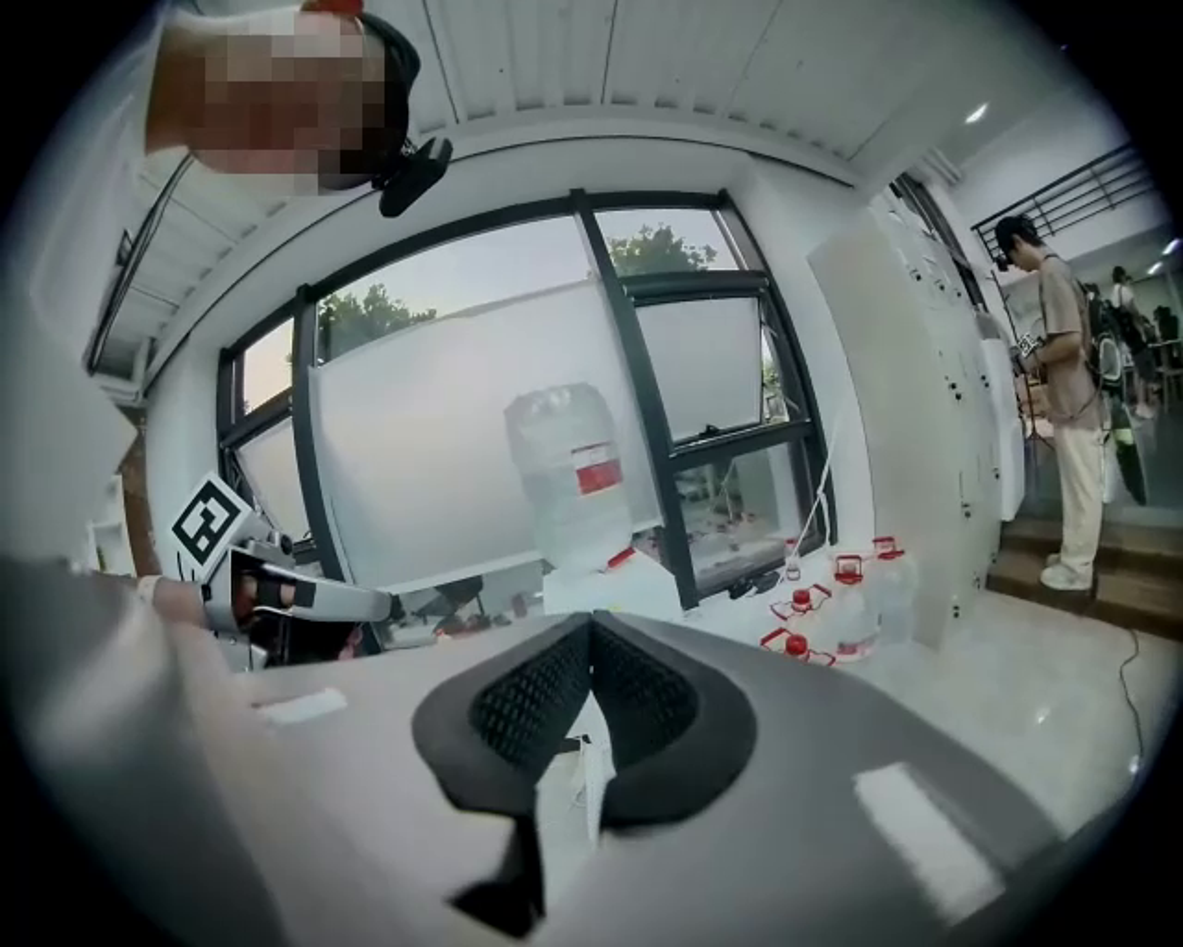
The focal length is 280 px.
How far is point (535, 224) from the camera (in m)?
1.205
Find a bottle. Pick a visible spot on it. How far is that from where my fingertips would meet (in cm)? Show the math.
Where the fingertips would meet: at (571, 606), depth ~ 10.7 cm
Bottle: at (564, 474), depth ~ 58.5 cm
Forward = object depth - fingertip depth = 58.5 - 10.7 = 47.8 cm
Right of the fingertips ~ -4.4 cm
Down from the fingertips ~ -5.3 cm
Straight-line distance = sqrt(forward**2 + right**2 + down**2) = sqrt(47.8**2 + (-4.4)**2 + (-5.3)**2) = 48.3 cm
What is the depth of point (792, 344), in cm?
124.8
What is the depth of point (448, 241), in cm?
116.6
